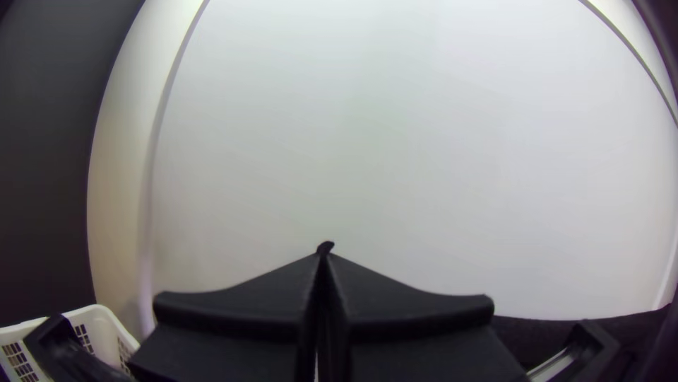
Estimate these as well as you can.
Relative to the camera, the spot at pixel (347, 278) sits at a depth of 66 millimeters.
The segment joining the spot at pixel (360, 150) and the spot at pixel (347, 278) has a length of 339 millimeters.
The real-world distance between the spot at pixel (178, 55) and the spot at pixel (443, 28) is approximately 627 millimeters.
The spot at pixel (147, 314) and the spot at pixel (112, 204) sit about 398 millimeters from each other.
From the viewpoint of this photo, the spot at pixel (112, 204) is 615 millimeters away.
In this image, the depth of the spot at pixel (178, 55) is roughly 487 millimeters.
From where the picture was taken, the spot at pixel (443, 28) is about 321 millimeters away.
